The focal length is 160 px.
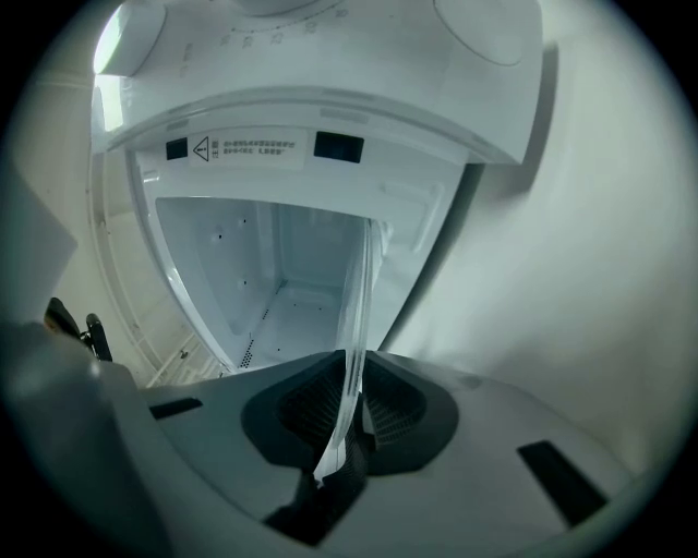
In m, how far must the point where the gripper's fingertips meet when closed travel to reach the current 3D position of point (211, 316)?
0.180

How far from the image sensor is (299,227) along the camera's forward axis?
13.95 inches

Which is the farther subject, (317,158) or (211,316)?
(211,316)

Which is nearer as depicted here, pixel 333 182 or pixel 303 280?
pixel 333 182

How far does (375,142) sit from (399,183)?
0.90 inches

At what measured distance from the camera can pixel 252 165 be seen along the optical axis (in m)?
0.067

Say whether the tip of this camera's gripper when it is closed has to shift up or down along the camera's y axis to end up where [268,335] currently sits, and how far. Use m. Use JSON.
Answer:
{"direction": "down", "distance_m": 0.073}

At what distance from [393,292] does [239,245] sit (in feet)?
0.853

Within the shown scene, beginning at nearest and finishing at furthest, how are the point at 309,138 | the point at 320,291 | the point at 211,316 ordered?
the point at 309,138 → the point at 211,316 → the point at 320,291

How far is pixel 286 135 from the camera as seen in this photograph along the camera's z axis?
60 mm

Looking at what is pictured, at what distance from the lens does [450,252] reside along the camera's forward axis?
0.340 ft

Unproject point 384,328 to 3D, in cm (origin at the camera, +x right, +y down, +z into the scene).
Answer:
(2.9, 4.8, 14.1)

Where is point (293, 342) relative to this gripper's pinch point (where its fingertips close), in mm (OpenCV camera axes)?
(-114, 89, 214)

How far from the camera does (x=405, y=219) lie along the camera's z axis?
8.5cm

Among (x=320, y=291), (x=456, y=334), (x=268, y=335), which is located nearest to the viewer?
(x=456, y=334)

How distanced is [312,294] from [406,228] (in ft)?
1.252

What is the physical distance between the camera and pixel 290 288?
42.9cm

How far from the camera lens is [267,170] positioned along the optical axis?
0.070 metres

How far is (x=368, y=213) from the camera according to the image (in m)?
0.084

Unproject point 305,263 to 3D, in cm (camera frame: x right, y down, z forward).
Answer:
(-11.8, -3.1, 41.4)

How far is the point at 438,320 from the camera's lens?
0.356 ft

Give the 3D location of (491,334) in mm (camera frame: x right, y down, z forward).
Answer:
(71, 30, 66)

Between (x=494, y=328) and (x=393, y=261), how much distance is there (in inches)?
2.68

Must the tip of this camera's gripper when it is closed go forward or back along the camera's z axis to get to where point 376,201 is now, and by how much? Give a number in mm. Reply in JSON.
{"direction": "back", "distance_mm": 27}

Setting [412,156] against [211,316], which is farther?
[211,316]

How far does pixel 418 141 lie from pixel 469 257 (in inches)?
2.77

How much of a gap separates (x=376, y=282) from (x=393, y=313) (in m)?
0.035
